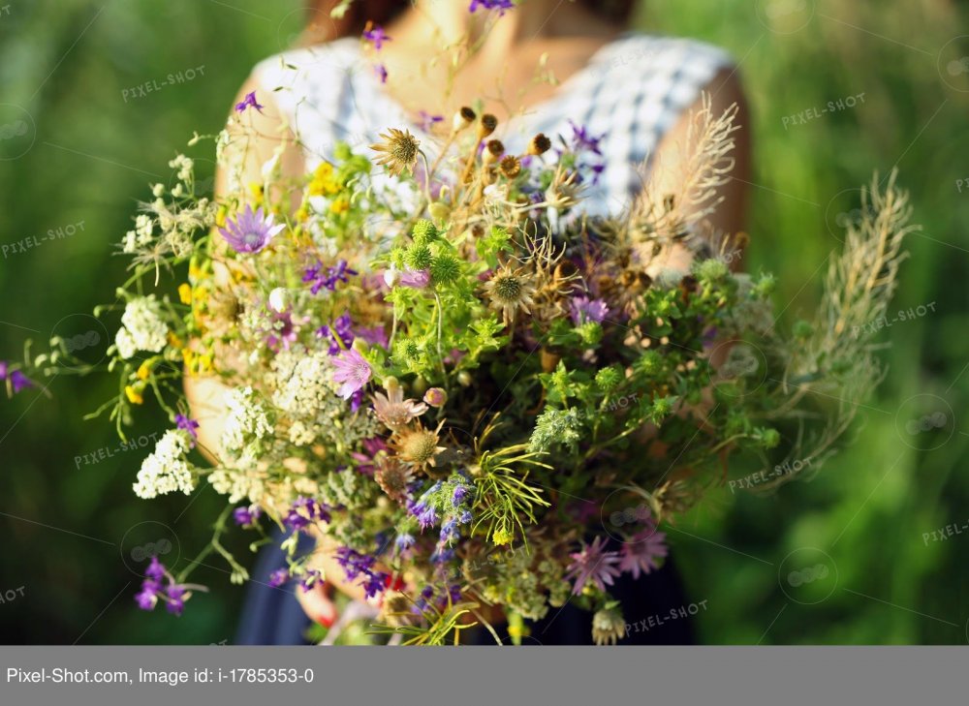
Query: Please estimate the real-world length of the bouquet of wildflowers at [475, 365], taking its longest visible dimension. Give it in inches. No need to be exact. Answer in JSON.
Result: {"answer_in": 20}
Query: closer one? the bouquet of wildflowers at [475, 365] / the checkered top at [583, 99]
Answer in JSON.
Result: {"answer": "bouquet of wildflowers"}
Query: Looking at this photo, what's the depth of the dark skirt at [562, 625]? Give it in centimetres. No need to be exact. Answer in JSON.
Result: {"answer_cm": 108}
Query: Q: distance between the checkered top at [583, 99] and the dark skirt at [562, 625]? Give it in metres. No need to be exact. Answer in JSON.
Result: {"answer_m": 0.42}
